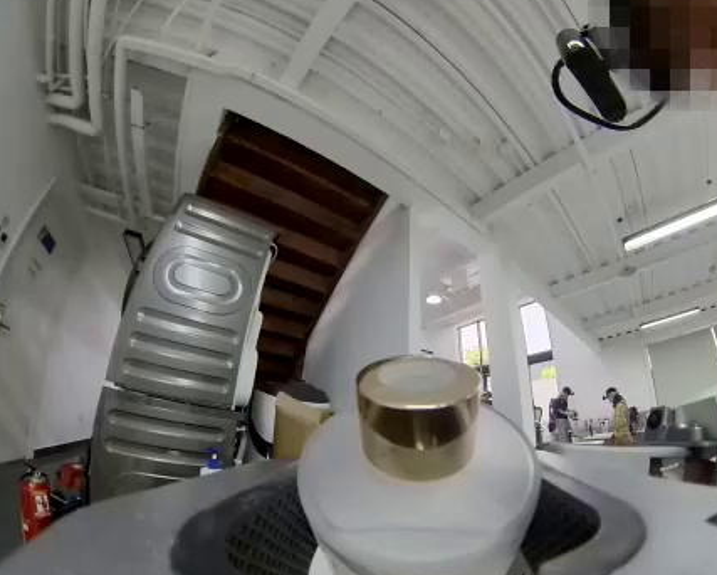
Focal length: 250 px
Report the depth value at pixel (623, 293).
About 2.66 meters
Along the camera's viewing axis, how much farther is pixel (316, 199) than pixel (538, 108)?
About 0.77 meters
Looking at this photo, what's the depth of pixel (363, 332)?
About 1.86 meters
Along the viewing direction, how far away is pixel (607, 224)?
About 1.83 meters
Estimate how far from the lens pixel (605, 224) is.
About 1.83 meters
